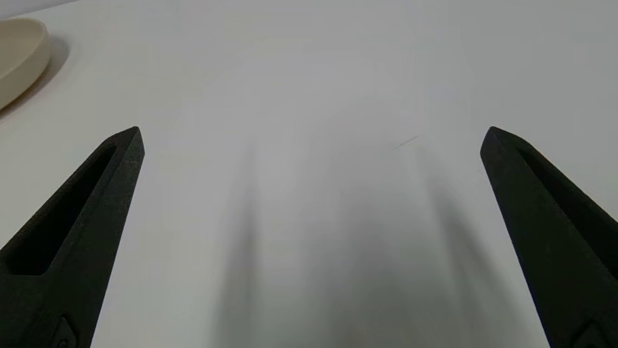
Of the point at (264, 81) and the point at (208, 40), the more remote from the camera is the point at (208, 40).
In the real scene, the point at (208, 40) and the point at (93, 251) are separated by 34.9 cm, point to point.
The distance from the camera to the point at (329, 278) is 21.3 cm.
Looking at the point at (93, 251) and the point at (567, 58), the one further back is the point at (567, 58).
